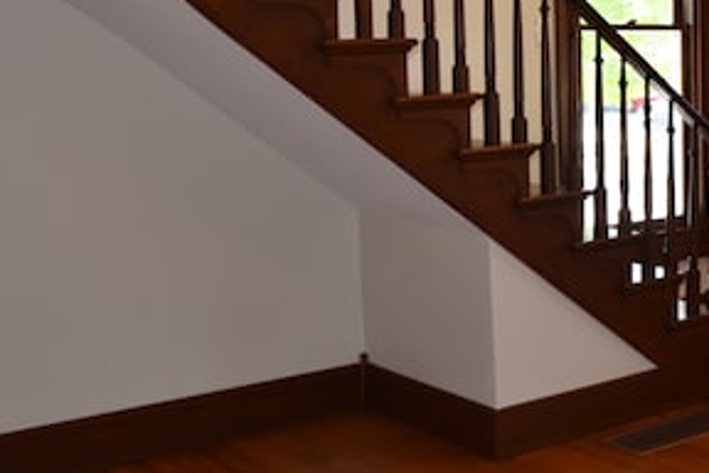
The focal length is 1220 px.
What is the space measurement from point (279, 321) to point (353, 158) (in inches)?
38.8

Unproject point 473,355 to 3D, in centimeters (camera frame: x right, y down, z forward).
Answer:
(42, 42, 432)

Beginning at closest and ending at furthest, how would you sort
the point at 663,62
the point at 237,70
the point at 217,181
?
1. the point at 237,70
2. the point at 217,181
3. the point at 663,62

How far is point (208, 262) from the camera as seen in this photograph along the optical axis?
4.69 metres

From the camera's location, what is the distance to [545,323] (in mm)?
4308

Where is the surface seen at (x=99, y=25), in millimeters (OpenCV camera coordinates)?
(-868, -727, 4384)

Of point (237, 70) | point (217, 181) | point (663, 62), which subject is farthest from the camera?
point (663, 62)

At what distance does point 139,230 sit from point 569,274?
1555 millimetres

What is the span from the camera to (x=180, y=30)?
3765mm

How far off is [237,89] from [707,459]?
2.02m

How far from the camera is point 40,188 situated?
4.35 m

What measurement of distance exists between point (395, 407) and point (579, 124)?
4.64 feet

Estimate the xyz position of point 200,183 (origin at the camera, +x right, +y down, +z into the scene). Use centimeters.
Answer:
(-56, -20, 464)

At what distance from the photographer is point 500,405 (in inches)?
167

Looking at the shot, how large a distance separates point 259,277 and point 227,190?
0.36 metres

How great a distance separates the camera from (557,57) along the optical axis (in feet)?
16.4

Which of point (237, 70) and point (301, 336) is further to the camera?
point (301, 336)

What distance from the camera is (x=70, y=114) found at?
14.4 feet

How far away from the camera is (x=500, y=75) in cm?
501

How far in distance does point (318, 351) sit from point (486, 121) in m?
1.41

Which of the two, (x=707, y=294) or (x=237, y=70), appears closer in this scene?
(x=237, y=70)

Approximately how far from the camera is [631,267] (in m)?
4.45

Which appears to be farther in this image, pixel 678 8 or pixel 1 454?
pixel 678 8
